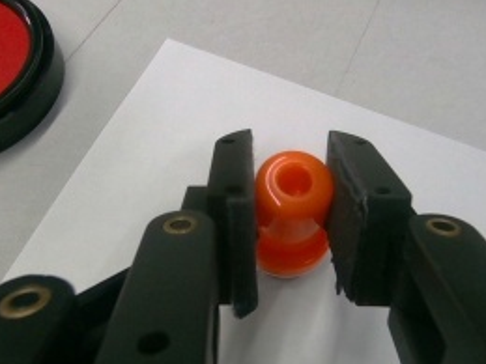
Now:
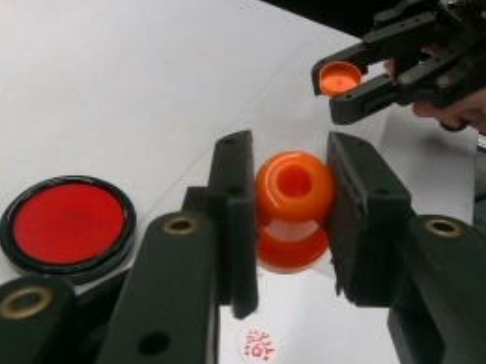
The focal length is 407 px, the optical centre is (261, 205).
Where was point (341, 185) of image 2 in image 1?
on the gripper
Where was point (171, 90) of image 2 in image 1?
out of view
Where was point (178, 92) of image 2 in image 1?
out of view
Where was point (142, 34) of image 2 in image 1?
out of view
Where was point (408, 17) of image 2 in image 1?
out of view
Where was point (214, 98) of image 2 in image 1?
out of view
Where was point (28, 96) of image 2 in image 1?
out of view
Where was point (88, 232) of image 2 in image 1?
out of view
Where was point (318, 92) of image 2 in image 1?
out of view
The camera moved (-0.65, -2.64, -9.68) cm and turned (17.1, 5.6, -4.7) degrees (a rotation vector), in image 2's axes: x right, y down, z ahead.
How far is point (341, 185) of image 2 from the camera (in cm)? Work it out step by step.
In image 1: it moves with the camera, so can't triangulate
Depth ≈ 9.3 cm
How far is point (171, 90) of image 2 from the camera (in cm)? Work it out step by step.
In image 1: out of view, so can't triangulate
Depth ≈ 33.7 cm
